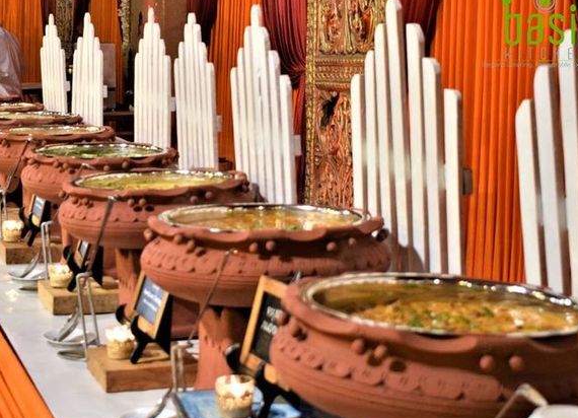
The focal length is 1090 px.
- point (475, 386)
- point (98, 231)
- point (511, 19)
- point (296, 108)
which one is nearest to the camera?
point (475, 386)

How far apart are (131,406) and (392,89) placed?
87 centimetres

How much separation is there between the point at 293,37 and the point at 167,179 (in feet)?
8.49

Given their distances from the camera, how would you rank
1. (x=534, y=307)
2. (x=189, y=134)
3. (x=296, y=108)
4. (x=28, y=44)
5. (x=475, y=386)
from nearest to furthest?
(x=475, y=386) → (x=534, y=307) → (x=189, y=134) → (x=296, y=108) → (x=28, y=44)

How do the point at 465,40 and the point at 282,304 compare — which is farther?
the point at 465,40

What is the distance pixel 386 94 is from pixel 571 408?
1.37 metres

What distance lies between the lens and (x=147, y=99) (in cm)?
446

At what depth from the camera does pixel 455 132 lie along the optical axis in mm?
1984

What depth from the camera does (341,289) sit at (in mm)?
1341

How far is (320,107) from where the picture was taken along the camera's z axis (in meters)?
4.55

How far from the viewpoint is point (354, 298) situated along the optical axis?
133cm

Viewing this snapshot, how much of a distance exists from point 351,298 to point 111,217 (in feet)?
2.73

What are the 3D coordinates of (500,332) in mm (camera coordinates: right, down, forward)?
(228, 133, 1179)

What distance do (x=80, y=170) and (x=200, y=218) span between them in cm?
77

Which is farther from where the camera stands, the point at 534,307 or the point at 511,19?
the point at 511,19

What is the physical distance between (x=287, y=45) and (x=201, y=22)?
1435 mm

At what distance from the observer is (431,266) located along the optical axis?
82.4 inches

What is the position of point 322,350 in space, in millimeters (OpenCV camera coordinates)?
(36, 152, 1171)

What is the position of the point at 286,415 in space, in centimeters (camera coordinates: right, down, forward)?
(0, 27, 142)

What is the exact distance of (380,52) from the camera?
225 cm

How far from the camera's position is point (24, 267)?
2.85 metres

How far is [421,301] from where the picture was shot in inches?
52.9

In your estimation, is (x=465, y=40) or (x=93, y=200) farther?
(x=465, y=40)
